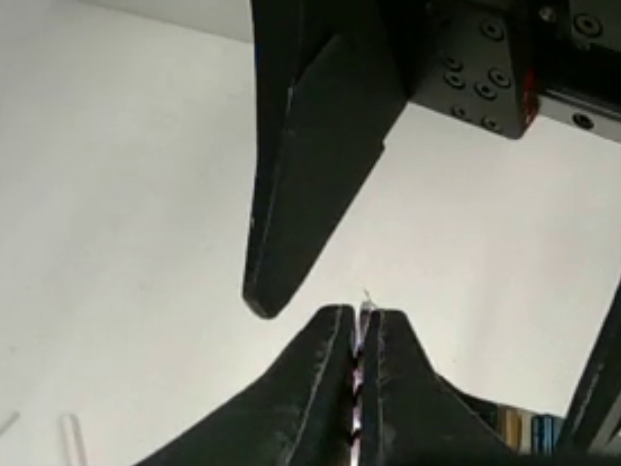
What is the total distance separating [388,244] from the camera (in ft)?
2.016

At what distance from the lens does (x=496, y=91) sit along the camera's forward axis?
0.746 feet

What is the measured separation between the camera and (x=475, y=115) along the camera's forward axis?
0.242m

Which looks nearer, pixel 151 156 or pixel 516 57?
pixel 516 57

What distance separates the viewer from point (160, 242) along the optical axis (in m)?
0.600

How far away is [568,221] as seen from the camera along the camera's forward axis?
641 millimetres

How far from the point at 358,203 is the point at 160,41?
0.221 meters

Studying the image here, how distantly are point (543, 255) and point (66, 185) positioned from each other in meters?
0.338

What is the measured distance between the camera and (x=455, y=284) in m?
0.598

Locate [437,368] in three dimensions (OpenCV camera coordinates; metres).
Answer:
(0.082, 0.086, 0.559)

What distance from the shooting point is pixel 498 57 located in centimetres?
21.6

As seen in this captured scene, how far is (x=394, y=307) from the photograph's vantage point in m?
0.584

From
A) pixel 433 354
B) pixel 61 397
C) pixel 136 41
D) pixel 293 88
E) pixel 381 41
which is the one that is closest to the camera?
pixel 293 88

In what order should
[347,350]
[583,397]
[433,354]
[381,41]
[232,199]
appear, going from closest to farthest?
1. [347,350]
2. [583,397]
3. [381,41]
4. [433,354]
5. [232,199]

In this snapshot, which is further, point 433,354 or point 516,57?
point 433,354

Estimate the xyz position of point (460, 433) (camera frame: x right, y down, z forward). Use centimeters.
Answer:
(1.6, 2.1, 9.0)

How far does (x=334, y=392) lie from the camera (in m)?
0.114

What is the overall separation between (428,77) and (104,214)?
1.335 feet

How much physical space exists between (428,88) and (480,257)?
383 millimetres

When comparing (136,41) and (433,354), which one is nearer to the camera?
(433,354)

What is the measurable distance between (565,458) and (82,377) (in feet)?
1.732

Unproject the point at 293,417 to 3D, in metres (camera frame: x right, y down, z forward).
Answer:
(-0.002, 0.021, 0.099)
